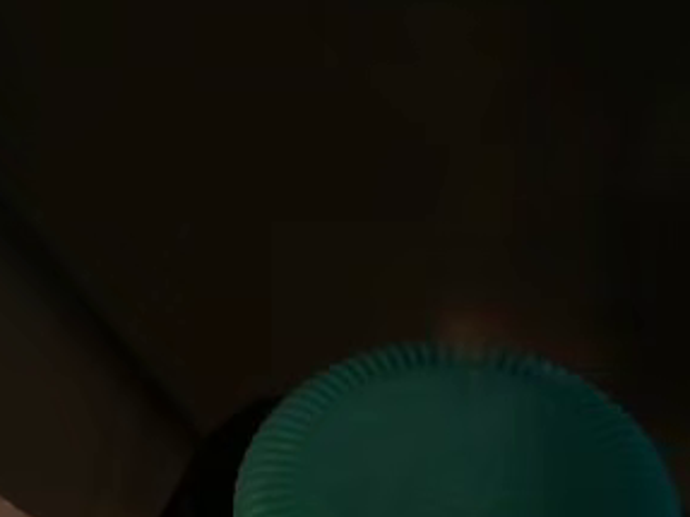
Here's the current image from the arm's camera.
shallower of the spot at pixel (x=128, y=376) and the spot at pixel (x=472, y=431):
spot at pixel (x=472, y=431)
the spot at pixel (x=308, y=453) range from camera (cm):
7.2
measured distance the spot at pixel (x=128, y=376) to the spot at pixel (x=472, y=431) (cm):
69.7
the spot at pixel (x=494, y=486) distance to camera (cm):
6.9
